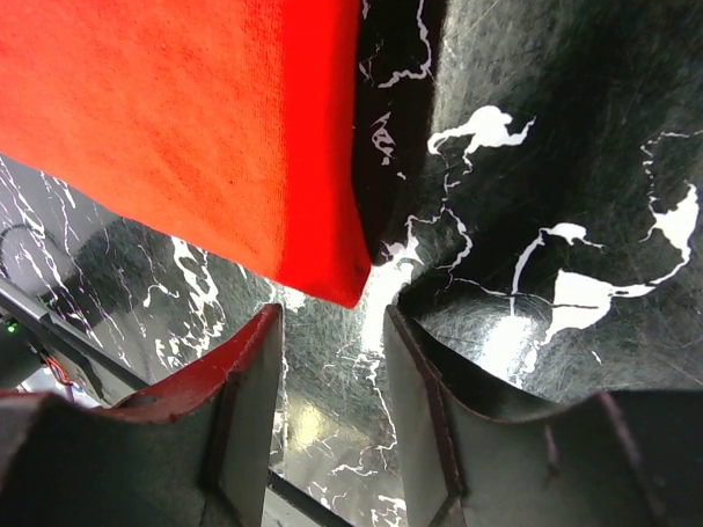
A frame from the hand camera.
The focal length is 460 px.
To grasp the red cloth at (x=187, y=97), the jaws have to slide left.
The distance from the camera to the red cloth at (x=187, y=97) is 11.2 cm.
